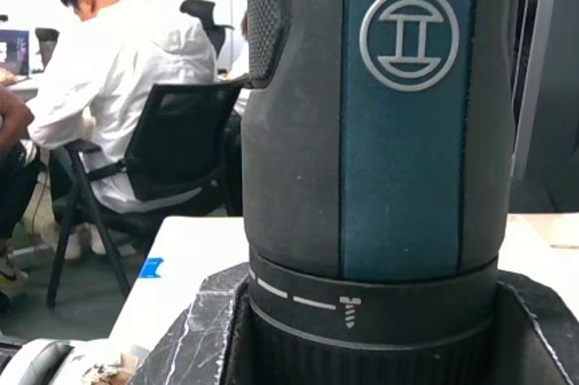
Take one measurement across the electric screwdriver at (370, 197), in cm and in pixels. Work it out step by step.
Actual size ≈ 3.6 cm
Edge pixels: (244, 195), (507, 200)
Size in pixels = √((507 − 244)² + (200 − 195)²) = 263 px
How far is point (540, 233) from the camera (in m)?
0.60
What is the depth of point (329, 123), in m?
0.07
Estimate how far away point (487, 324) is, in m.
0.08
